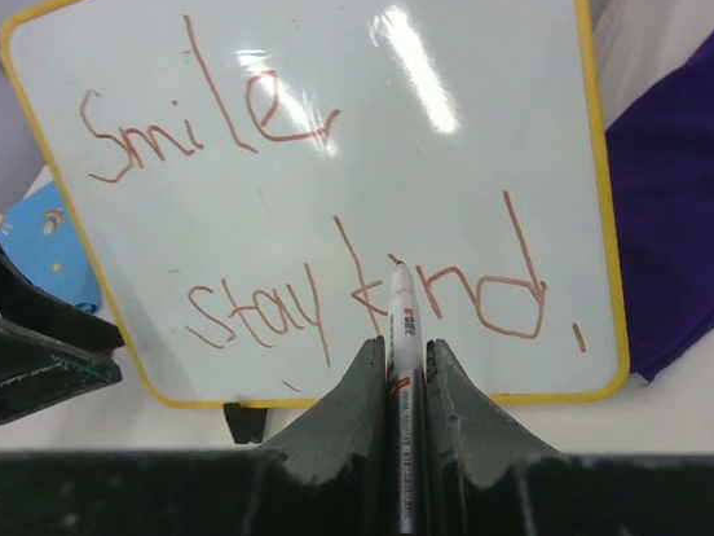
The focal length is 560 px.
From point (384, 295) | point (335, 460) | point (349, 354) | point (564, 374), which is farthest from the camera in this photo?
point (349, 354)

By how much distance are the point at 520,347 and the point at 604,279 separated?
0.061 meters

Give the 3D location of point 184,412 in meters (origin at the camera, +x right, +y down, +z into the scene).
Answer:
(-0.140, 0.118, 0.468)

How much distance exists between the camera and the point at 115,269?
0.408 metres

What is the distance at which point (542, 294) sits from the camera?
288mm

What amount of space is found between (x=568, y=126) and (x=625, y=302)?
0.133m

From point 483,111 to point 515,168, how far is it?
0.032 m

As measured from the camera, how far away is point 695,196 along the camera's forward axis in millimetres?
344

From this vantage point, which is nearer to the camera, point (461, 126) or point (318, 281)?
point (461, 126)

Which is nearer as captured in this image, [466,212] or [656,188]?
[466,212]

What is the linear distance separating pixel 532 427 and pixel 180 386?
0.838 ft

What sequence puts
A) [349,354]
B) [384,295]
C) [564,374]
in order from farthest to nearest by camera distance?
[349,354] → [384,295] → [564,374]

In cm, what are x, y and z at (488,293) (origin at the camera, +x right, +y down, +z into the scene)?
(7.2, 1.4, 30.1)

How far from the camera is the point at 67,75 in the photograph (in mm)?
362

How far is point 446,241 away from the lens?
11.82 inches

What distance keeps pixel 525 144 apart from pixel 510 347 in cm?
11.3

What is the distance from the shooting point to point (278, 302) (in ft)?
1.179

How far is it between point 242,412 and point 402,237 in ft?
0.594

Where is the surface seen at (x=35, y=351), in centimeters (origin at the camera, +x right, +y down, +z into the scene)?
(-19.6, 5.2, 36.2)

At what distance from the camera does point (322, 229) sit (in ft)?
1.075

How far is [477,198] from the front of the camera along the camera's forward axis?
28.5 centimetres

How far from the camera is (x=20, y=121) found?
34.79 inches

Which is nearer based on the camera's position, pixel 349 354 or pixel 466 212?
pixel 466 212
